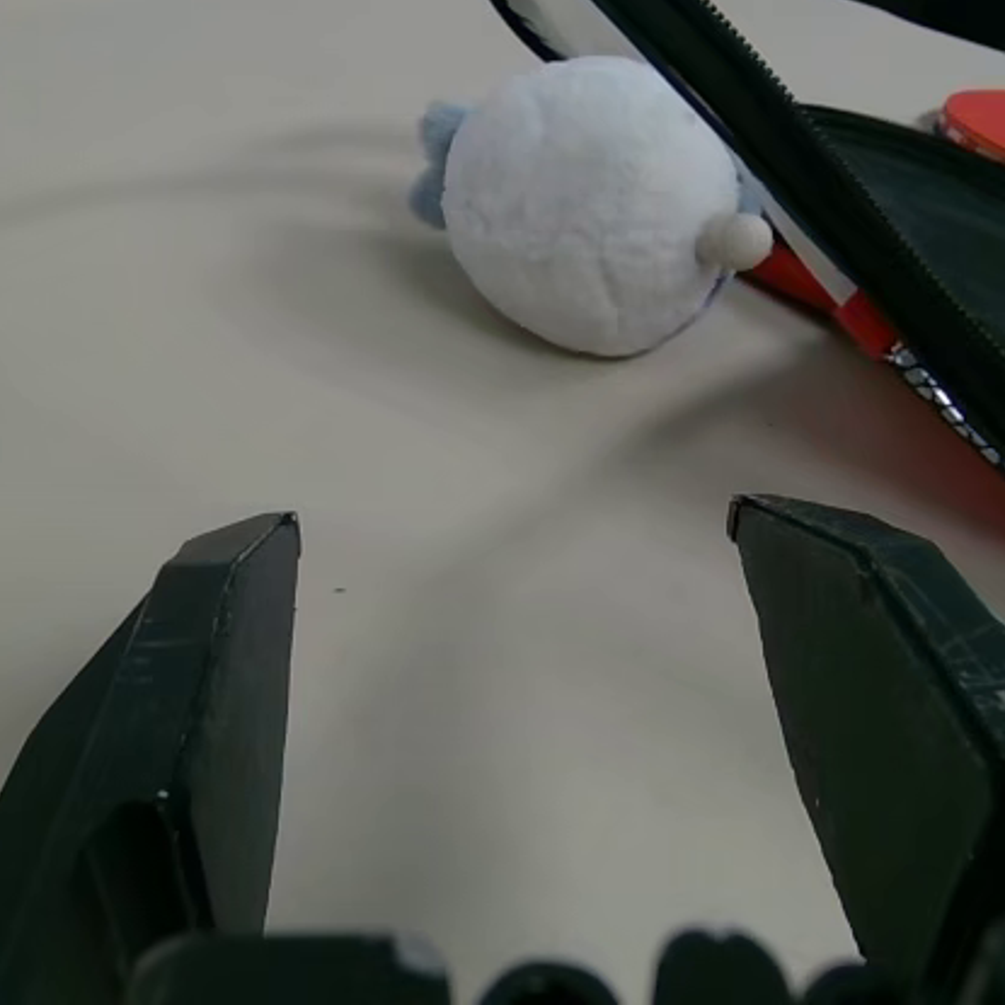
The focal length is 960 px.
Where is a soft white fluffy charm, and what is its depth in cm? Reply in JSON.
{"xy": [582, 192], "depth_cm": 19.7}
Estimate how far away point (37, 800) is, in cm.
6.2
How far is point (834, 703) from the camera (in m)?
0.082
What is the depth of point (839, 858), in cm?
8.0
